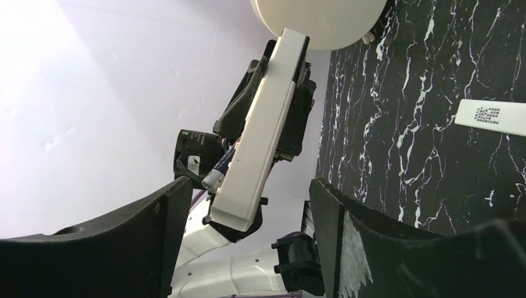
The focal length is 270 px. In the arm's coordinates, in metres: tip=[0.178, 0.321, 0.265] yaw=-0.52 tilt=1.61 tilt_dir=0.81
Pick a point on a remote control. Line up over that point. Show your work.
Remote control: pixel (267, 118)
Going straight down, the gripper lands at: (249, 183)
Gap right in the picture ~ 0.025 m
Gap up in the picture ~ 0.034 m
Picture right, in the arm's axes = (cos(yaw), sin(yaw)) = (cos(-0.52), sin(-0.52)) = (0.868, -0.497)
Picture up, in the arm's axes = (-sin(yaw), cos(yaw)) = (0.497, 0.868)
Move = gap right * picture right + gap up * picture up = 0.025 * (0.868, -0.497) + 0.034 * (0.497, 0.868) = (0.039, 0.017) m
New position = tip + move = (0.178, 0.321) + (0.039, 0.017) = (0.217, 0.338) m
Distance to move = sqrt(0.039**2 + 0.017**2) = 0.043 m
Lined up before moving (within 0.02 m)? 0.043 >= 0.02, so no
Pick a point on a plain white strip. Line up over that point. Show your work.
Plain white strip: pixel (490, 116)
Going straight down, the gripper lands at: (249, 183)
Gap right in the picture ~ 0.014 m
Gap up in the picture ~ 0.124 m
Picture right, in the arm's axes = (cos(yaw), sin(yaw)) = (cos(-0.52), sin(-0.52)) = (0.868, -0.497)
Picture up, in the arm's axes = (-sin(yaw), cos(yaw)) = (0.497, 0.868)
Move = gap right * picture right + gap up * picture up = 0.014 * (0.868, -0.497) + 0.124 * (0.497, 0.868) = (0.074, 0.101) m
New position = tip + move = (0.178, 0.321) + (0.074, 0.101) = (0.252, 0.422) m
Distance to move = sqrt(0.074**2 + 0.101**2) = 0.125 m
Lined up before moving (within 0.02 m)? 0.125 >= 0.02, so no
